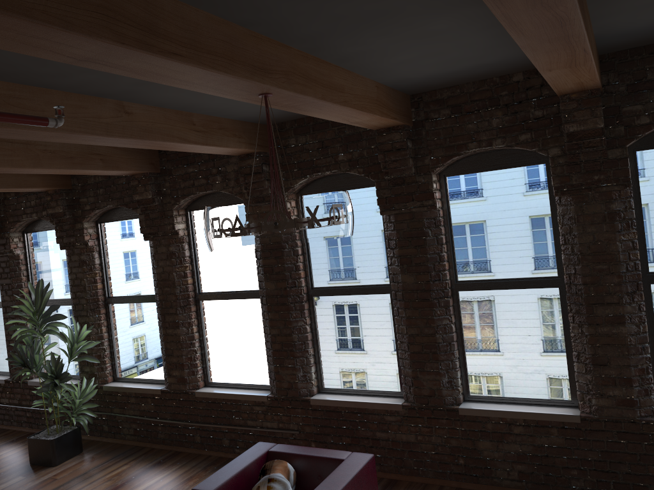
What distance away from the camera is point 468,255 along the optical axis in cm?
492

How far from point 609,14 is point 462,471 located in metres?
3.73

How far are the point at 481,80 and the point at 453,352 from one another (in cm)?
230

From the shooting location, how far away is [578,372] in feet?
14.5

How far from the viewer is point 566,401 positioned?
458cm

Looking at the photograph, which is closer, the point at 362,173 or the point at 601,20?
the point at 601,20

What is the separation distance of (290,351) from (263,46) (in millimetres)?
3490

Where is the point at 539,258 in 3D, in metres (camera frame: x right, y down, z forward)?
(1.74, 0.32, 4.65)

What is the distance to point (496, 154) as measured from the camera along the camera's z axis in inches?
186

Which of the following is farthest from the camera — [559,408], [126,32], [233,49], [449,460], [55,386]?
[55,386]

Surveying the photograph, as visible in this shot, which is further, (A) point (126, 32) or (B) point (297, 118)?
(B) point (297, 118)

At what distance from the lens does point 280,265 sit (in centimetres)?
561

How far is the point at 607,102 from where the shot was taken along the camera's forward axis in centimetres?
414

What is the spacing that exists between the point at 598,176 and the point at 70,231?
5.89 metres

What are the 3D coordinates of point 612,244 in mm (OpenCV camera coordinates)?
(2126, 187, 4209)

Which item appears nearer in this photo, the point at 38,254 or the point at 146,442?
the point at 146,442

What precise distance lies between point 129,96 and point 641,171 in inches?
148

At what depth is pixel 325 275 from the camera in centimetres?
560

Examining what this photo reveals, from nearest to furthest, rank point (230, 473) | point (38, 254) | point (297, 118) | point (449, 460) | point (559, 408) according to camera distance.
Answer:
point (230, 473) → point (559, 408) → point (449, 460) → point (297, 118) → point (38, 254)

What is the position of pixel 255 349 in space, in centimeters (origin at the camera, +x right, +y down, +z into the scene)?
(-76, 139, 601)

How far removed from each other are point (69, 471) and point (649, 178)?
20.7 ft

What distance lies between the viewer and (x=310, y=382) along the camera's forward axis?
5.59m

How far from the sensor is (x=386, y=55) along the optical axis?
3.54 metres
